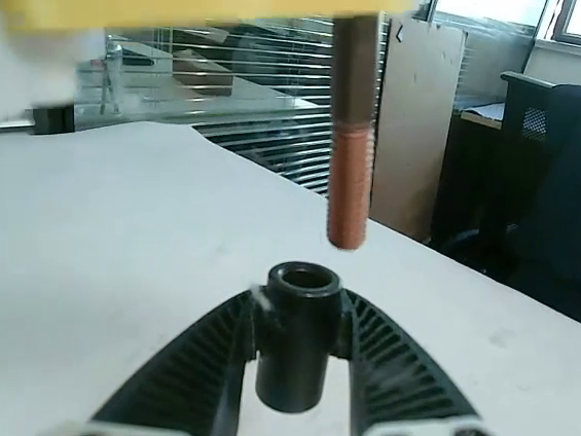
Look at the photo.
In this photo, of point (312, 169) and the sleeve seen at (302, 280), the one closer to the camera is the sleeve seen at (302, 280).
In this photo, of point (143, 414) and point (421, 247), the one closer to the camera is point (143, 414).
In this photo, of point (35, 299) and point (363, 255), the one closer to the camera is point (35, 299).
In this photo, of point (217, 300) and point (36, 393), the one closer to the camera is point (36, 393).
